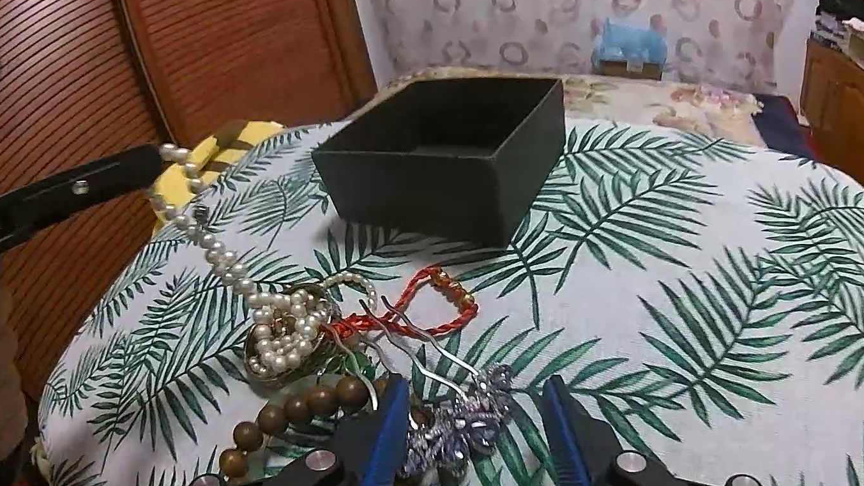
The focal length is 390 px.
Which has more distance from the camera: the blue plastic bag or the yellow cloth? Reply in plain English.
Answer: The blue plastic bag is the more distant one.
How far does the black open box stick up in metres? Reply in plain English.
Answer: Its top is 0.057 m up.
